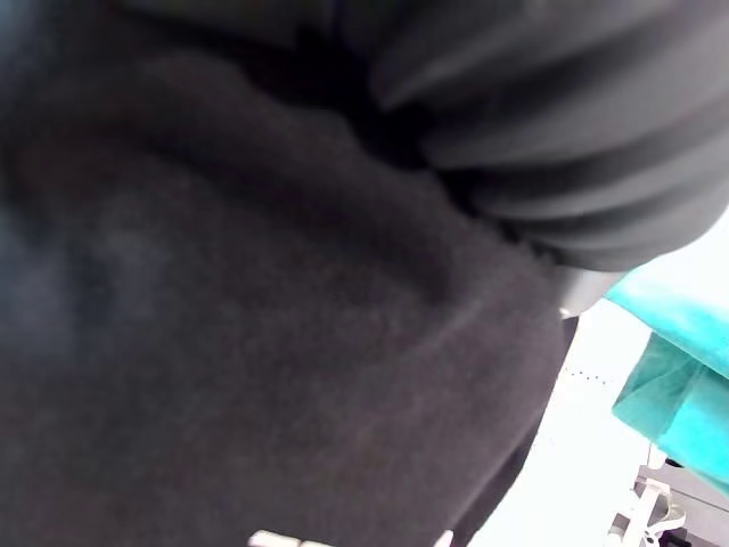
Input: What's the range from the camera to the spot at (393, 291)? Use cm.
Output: 6.3 centimetres
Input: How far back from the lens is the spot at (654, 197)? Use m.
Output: 0.070 metres
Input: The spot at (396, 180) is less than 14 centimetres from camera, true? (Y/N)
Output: Y
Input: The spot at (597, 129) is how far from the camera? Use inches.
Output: 2.3 inches
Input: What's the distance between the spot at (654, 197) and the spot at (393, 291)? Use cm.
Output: 5.7 centimetres
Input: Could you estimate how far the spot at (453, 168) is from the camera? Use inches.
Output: 3.0 inches
